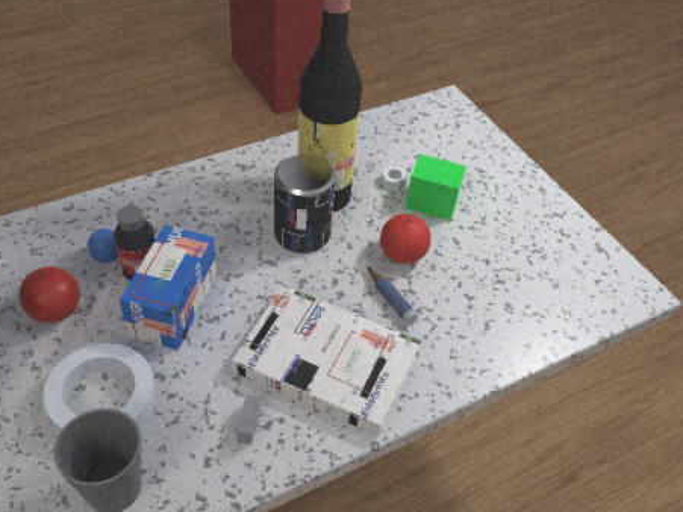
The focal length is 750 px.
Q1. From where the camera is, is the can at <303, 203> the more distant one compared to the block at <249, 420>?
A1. yes

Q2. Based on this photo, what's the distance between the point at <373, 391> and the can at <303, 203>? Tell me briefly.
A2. Roughly 0.241 m.

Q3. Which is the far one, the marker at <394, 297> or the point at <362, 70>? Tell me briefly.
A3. The point at <362, 70> is farther.

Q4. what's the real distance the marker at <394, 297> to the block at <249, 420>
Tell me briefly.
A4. Around 0.240 m.

